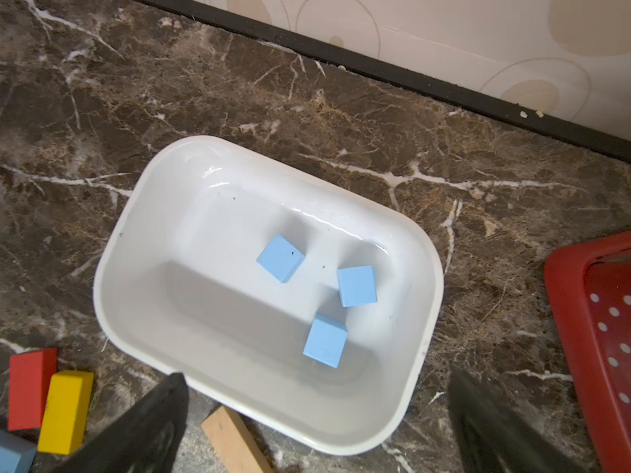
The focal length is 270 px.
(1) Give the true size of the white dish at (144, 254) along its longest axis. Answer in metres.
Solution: Best guess, 0.245 metres.
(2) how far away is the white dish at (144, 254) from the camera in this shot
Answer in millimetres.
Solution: About 232 millimetres from the camera.
